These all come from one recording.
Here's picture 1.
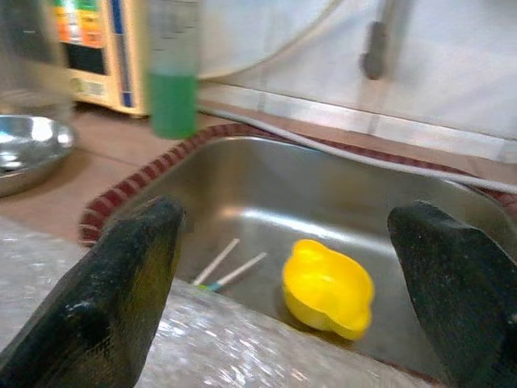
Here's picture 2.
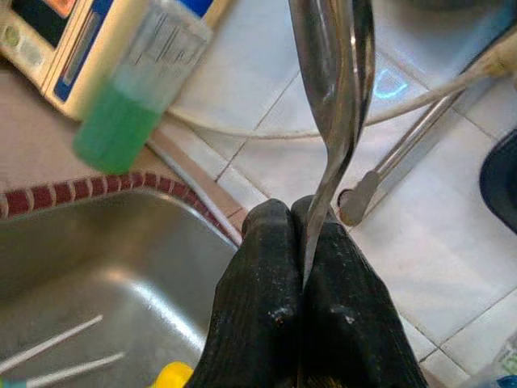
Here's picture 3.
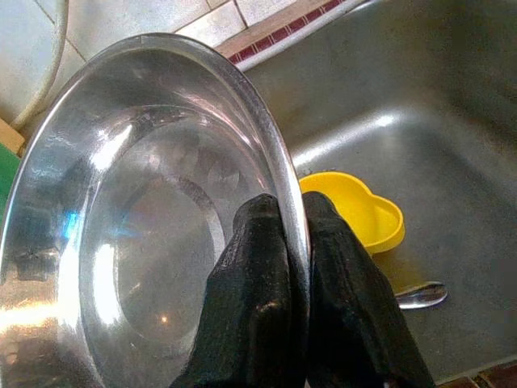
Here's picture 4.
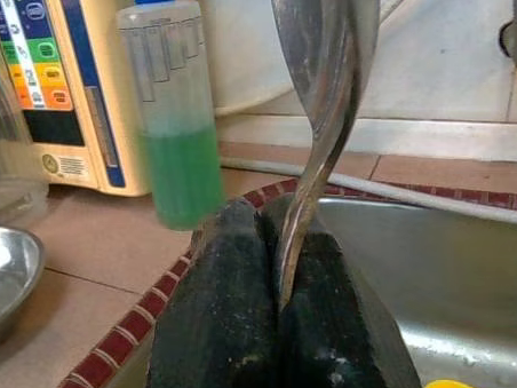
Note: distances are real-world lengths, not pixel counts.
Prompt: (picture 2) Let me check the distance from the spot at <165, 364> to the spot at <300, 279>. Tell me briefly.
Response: ~374 mm

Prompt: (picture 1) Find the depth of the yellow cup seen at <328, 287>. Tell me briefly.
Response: Roughly 393 mm from the viewpoint.

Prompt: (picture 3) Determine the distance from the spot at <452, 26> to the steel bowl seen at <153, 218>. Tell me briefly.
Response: That's roughly 288 mm.

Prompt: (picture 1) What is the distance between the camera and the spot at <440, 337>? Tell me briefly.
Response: The spot at <440, 337> sits about 75 mm away.

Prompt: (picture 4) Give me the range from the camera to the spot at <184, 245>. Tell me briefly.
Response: Looks like 357 mm.

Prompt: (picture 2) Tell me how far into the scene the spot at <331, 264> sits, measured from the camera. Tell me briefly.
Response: The camera is 62 mm from the spot at <331, 264>.

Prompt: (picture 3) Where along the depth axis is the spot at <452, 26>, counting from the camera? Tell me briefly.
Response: Estimated at 271 mm.

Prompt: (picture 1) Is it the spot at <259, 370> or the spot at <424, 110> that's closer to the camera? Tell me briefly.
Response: Going with the spot at <259, 370>.

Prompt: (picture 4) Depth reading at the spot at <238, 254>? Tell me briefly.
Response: The depth is 69 mm.

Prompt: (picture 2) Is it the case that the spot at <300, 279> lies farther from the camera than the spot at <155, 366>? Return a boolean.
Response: false

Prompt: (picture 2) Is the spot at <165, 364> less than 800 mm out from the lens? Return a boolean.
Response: true

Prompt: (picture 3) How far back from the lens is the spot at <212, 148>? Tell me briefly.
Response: Its depth is about 137 mm.

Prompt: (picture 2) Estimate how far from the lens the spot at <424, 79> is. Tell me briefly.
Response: 389 mm or so.

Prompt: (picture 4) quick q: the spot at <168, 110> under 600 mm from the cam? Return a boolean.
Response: true

